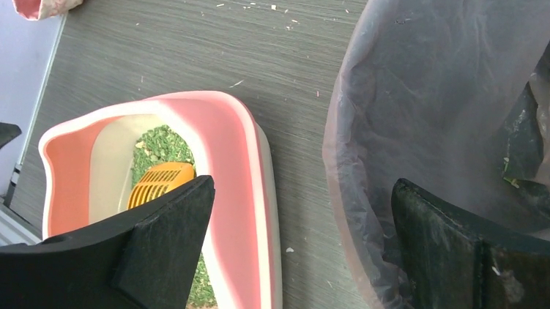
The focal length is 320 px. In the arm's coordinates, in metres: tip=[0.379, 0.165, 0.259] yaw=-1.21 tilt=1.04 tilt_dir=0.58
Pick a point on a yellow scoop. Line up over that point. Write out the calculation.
Yellow scoop: pixel (171, 173)
Going straight down, the gripper lands at: (375, 184)
Gap right in the picture ≈ -0.264 m
Gap up in the picture ≈ 0.014 m
Picture right, in the arm's axes = (cos(yaw), sin(yaw)) = (cos(-1.21), sin(-1.21)) = (0.353, -0.936)
Picture up, in the arm's axes = (-sin(yaw), cos(yaw)) = (0.936, 0.353)
Move = gap right × picture right + gap up × picture up = -0.264 × (0.353, -0.936) + 0.014 × (0.936, 0.353) = (-0.080, 0.252) m
Goal = tip + move = (0.379, 0.165) + (-0.080, 0.252) = (0.299, 0.417) m
Length of the move = √((-0.080)² + 0.252²) = 0.264 m
Lined up before the move (within 0.02 m)? 0.264 ≥ 0.02, so no
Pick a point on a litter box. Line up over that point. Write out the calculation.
Litter box: pixel (87, 144)
Going straight down, the gripper lands at: (375, 184)
Gap right in the picture ≈ -0.349 m
Gap up in the picture ≈ 0.050 m
Picture right, in the arm's axes = (cos(yaw), sin(yaw)) = (cos(-1.21), sin(-1.21)) = (0.353, -0.936)
Picture up, in the arm's axes = (-sin(yaw), cos(yaw)) = (0.936, 0.353)
Move = gap right × picture right + gap up × picture up = -0.349 × (0.353, -0.936) + 0.050 × (0.936, 0.353) = (-0.076, 0.344) m
Goal = tip + move = (0.379, 0.165) + (-0.076, 0.344) = (0.303, 0.509) m
Length of the move = √((-0.076)² + 0.344²) = 0.352 m
Lined up before the move (within 0.02 m)? 0.352 ≥ 0.02, so no
